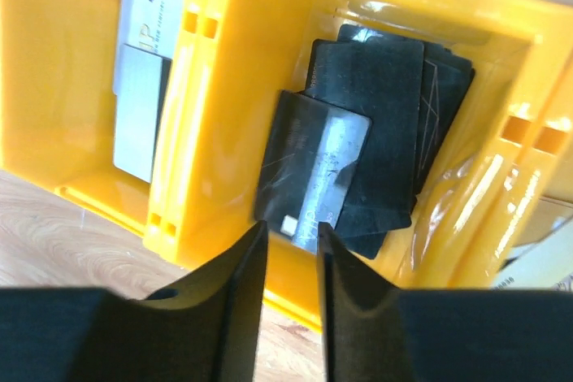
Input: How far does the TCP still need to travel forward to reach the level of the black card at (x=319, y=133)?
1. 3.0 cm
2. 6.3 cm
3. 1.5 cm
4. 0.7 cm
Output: 2
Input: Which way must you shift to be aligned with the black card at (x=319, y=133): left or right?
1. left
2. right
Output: 2
